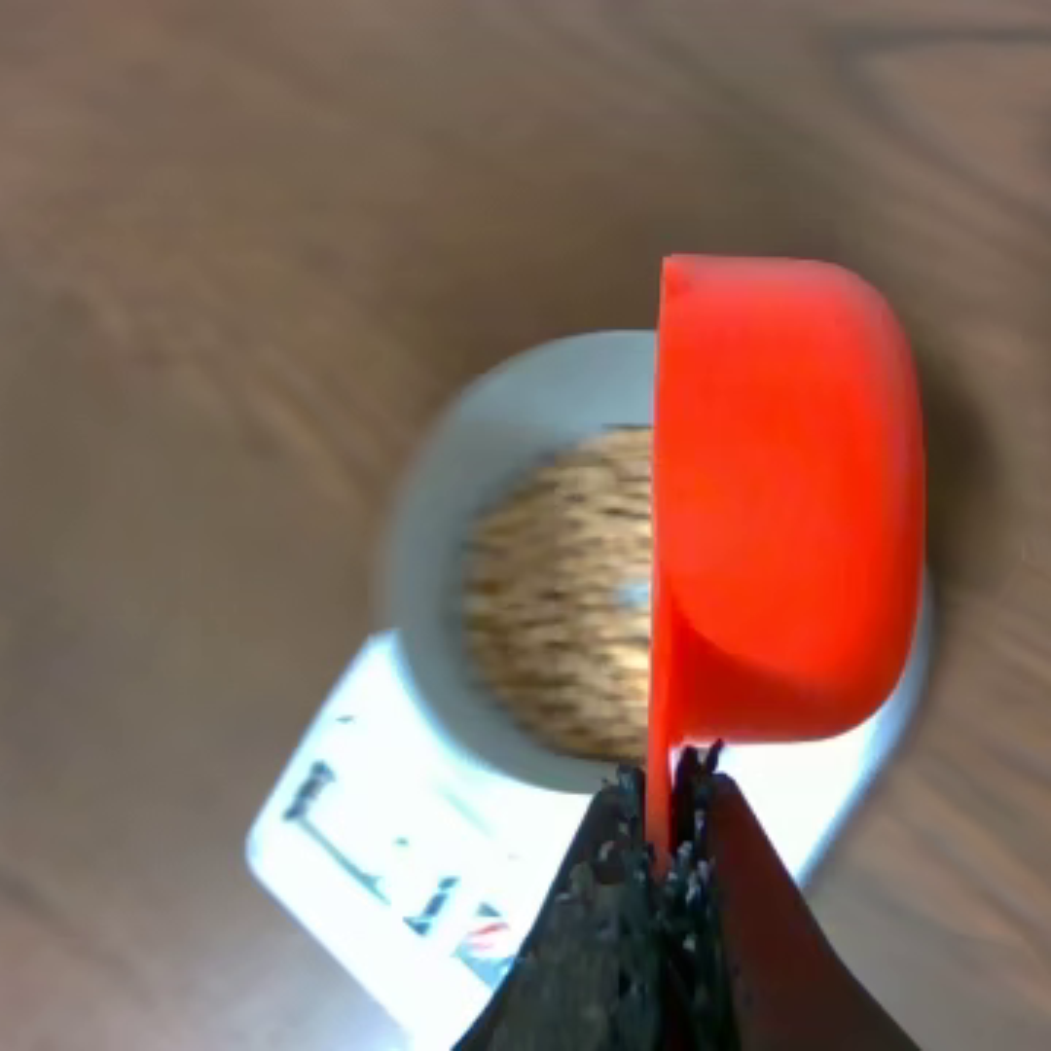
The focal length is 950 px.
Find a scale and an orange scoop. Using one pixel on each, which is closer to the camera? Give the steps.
Scale: at (404, 845), depth: about 29.6 cm
Orange scoop: at (786, 404), depth: about 9.9 cm
Comparison: 9.9 < 29.6
Answer: orange scoop
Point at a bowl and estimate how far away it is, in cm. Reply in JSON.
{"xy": [567, 392], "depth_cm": 26.6}
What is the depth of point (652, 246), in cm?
35.5
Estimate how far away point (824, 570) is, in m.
0.097
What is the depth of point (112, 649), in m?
0.374
